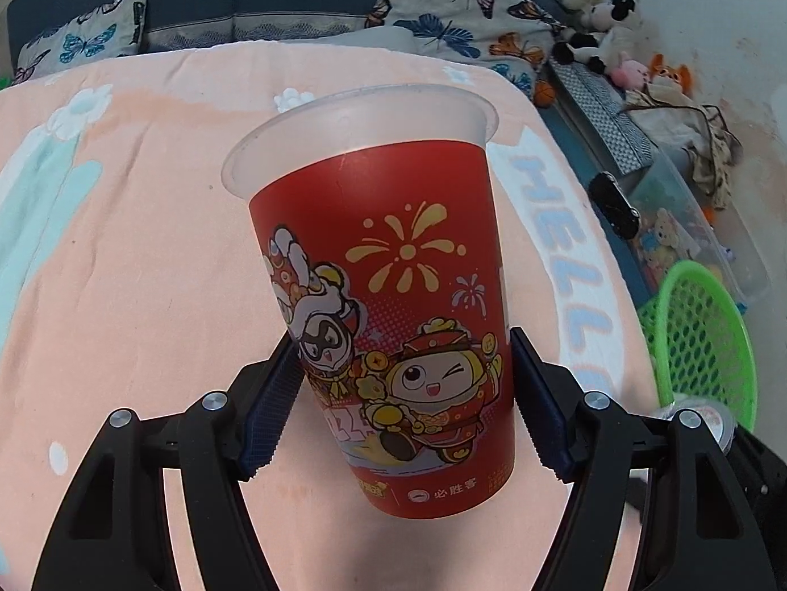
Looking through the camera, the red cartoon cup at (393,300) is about 7.5cm away.
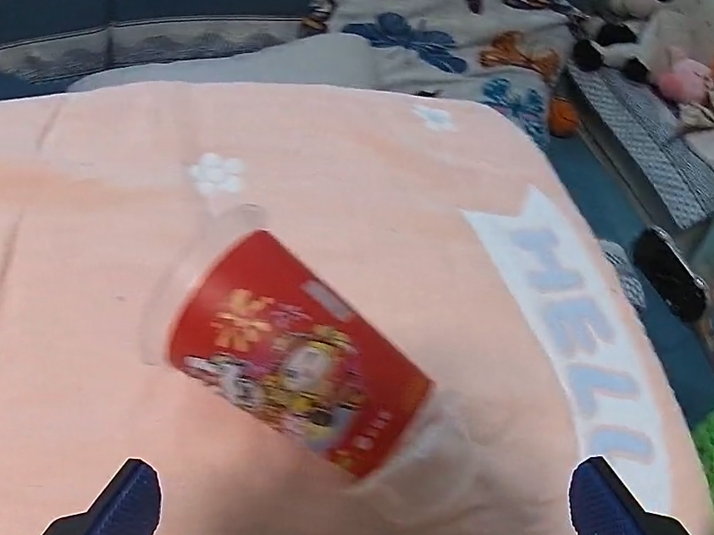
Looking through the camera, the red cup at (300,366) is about 20.3cm away.
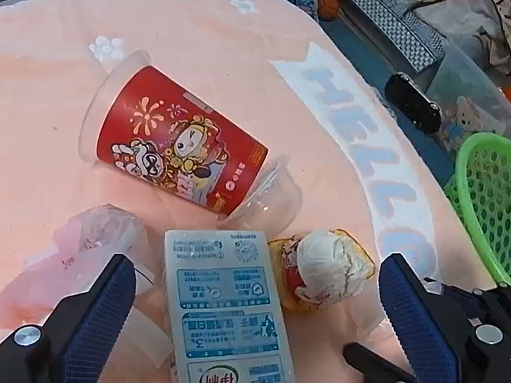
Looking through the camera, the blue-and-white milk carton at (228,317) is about 19.3cm away.
